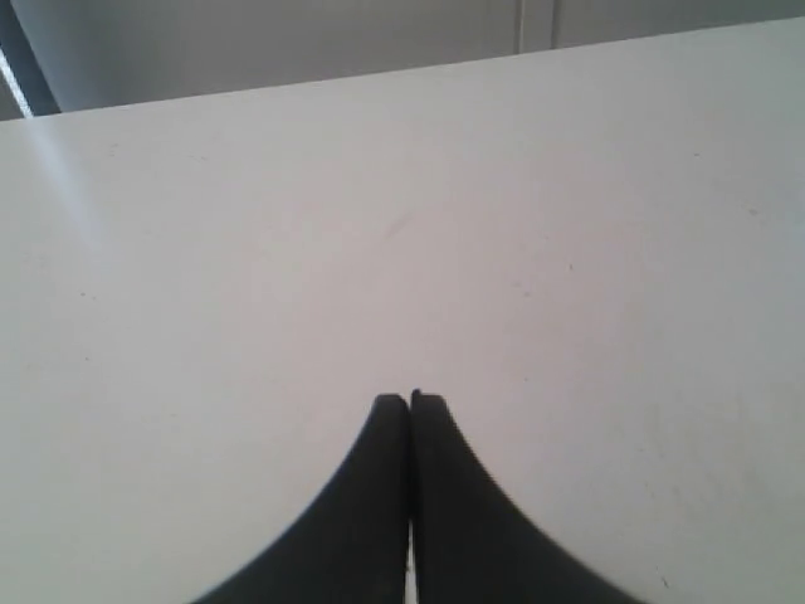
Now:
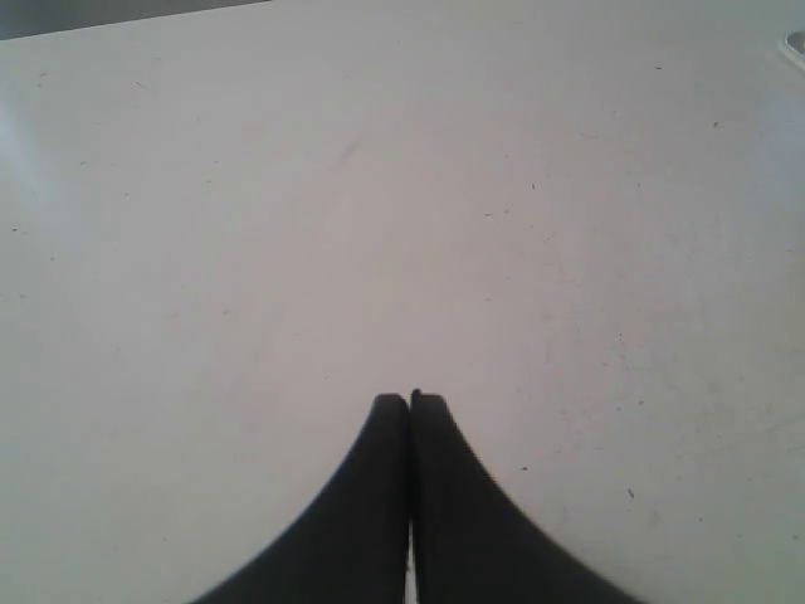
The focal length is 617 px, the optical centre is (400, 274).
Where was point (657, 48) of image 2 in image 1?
[690, 130]
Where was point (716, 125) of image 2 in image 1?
[750, 210]
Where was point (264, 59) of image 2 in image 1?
[313, 134]
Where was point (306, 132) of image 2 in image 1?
[352, 206]
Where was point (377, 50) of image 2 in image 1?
[420, 127]
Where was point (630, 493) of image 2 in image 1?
[667, 588]
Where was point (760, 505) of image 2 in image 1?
out of view
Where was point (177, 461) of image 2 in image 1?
[228, 532]
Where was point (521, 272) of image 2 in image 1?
[558, 354]
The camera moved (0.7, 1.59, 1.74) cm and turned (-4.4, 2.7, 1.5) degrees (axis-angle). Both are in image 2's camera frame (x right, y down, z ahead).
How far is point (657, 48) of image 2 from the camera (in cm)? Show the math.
In image 1: (690, 130)
Lens distortion: small
Without the rotation = (690, 130) rotated by (4.4, -2.7, -1.5) degrees = (657, 75)
Disparity in y = 75 - 48 = 27 px
Pixels from centre = 75 - 274 = -199 px
Depth = (focal length × move down - pixels from centre × move ahead) / disparity = (617 × 1.59 - (-199) × 1.74) / 27 = (981.03 - (-346.26)) / 27 = 1327.29 / 27 = 49.2 cm
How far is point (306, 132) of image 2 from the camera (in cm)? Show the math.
In image 1: (352, 206)
Lens distortion: small
Without the rotation = (352, 206) rotated by (4.4, -2.7, -1.5) degrees = (319, 159)
Disparity in y = 159 - 132 = 27 px
Pixels from centre = 159 - 274 = -115 px
Depth = (focal length × move down - pixels from centre × move ahead) / disparity = (617 × 1.59 - (-115) × 1.74) / 27 = (981.03 - (-200.1)) / 27 = 1181.13 / 27 = 43.7 cm
